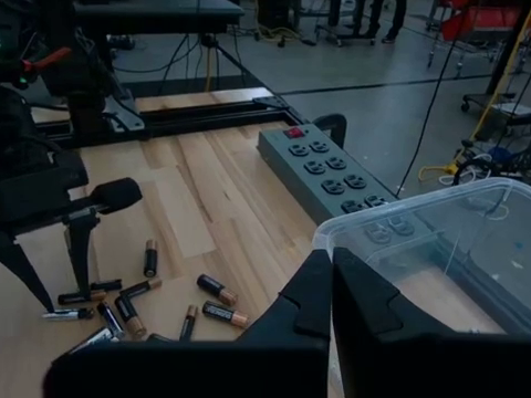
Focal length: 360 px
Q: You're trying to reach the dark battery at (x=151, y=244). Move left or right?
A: Left
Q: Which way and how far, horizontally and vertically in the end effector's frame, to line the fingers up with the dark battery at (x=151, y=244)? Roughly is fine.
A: Left 7 in and down 6 in
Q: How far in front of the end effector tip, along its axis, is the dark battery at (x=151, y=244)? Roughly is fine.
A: 12 in
